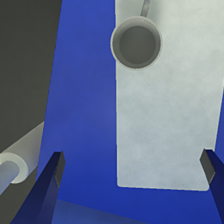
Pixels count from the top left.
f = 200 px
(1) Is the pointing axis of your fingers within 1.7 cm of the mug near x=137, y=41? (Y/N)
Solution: N
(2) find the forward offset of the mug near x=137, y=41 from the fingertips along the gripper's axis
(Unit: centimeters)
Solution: 31.8 cm
